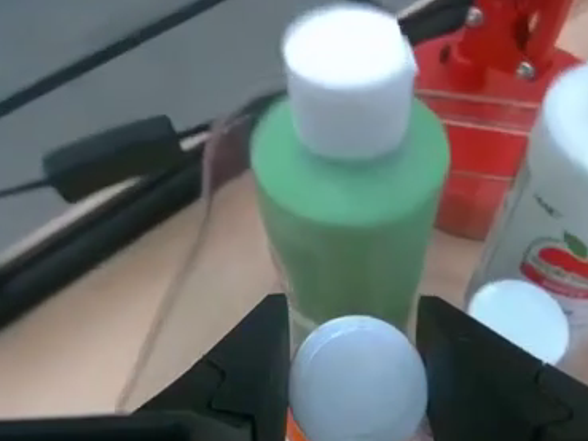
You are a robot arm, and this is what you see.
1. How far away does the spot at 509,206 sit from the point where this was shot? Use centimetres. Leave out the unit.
15.8
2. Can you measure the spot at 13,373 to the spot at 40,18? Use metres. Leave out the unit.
2.065
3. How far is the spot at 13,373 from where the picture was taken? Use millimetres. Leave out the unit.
251
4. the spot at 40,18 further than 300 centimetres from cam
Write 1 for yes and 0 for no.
0
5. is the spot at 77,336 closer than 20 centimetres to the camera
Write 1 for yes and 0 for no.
0
